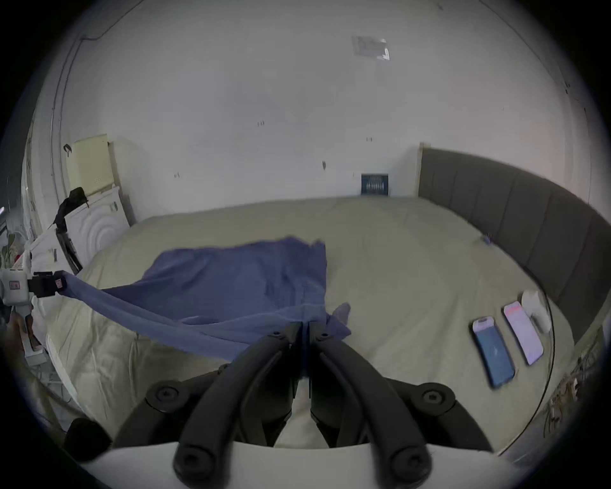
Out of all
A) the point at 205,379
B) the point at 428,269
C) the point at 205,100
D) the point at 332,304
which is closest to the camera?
the point at 205,379

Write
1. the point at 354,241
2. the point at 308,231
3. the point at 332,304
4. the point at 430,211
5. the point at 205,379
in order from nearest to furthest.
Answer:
the point at 205,379, the point at 332,304, the point at 354,241, the point at 308,231, the point at 430,211

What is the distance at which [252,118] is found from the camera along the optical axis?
82.2 cm

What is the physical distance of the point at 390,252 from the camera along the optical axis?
0.46m

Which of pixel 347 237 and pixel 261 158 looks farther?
pixel 261 158

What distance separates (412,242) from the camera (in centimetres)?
48.3

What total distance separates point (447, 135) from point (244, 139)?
1.31m

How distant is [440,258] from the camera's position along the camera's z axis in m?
0.40

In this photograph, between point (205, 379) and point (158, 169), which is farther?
point (158, 169)

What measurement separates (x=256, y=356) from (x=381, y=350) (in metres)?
0.25

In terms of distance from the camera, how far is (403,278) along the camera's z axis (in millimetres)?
367

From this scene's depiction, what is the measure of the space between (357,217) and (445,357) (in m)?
0.56

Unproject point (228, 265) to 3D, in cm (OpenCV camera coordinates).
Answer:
(-20.5, 5.5, 44.7)

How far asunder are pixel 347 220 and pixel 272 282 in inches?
15.80

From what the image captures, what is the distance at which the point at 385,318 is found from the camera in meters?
0.29

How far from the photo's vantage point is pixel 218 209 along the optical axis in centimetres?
100.5

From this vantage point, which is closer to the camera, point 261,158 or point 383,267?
point 383,267

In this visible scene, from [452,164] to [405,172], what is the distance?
1.313ft

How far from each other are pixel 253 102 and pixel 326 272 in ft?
3.23

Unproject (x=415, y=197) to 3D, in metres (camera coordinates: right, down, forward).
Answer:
(0.610, -0.261, 0.863)

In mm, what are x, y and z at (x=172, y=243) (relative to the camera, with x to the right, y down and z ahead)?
(-555, -5, 619)

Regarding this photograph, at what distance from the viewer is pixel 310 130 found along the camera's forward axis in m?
0.87

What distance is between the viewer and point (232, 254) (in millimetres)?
482
